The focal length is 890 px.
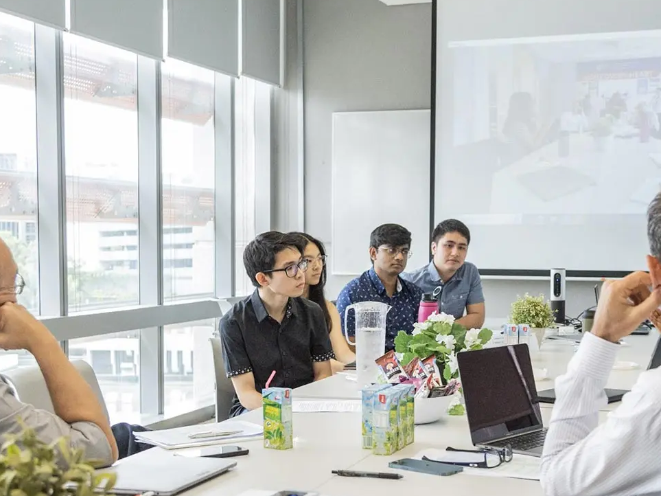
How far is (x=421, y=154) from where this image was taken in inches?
274

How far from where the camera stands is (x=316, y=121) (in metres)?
7.32

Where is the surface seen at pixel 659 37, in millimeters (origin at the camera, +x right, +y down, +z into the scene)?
(2339, -1493, 6269)

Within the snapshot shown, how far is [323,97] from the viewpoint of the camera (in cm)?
728

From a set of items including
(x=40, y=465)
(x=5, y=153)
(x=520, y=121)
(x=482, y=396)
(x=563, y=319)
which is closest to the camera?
(x=40, y=465)

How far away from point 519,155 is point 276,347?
3738 mm

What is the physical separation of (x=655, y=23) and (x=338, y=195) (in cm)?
269

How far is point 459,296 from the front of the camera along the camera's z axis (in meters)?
5.24

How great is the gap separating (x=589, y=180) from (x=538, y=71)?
0.89 meters

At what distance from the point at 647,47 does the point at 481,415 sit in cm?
479

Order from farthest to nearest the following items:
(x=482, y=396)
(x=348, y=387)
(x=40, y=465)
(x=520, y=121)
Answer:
(x=520, y=121)
(x=348, y=387)
(x=482, y=396)
(x=40, y=465)

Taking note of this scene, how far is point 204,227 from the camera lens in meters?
6.55

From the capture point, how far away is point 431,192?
6825mm

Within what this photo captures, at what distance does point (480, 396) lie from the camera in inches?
90.8

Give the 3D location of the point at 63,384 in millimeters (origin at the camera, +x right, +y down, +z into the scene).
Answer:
(-600, 306, 2014)

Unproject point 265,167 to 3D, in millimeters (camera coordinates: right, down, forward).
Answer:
(-523, -655, 7248)

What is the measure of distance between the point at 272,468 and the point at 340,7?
565 cm

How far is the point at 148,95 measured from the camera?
18.8 feet

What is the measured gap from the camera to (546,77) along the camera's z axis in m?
6.54

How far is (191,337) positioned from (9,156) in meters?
2.08

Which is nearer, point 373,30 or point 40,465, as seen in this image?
point 40,465

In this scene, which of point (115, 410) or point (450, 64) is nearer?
point (115, 410)

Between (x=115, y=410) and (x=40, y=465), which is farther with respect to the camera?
(x=115, y=410)
